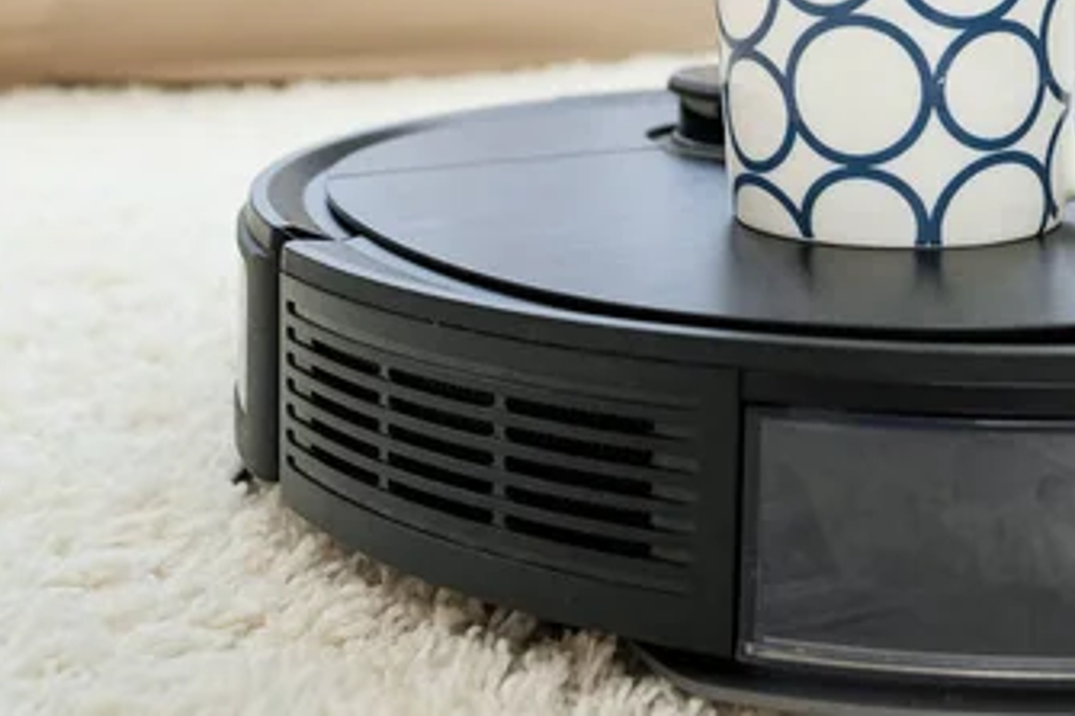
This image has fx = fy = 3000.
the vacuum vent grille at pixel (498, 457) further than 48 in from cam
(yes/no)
no

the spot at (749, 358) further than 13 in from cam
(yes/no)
yes

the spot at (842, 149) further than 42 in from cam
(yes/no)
no

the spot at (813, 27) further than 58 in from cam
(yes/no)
no

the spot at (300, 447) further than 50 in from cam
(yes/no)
no

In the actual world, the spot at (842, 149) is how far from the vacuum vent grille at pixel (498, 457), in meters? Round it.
0.11

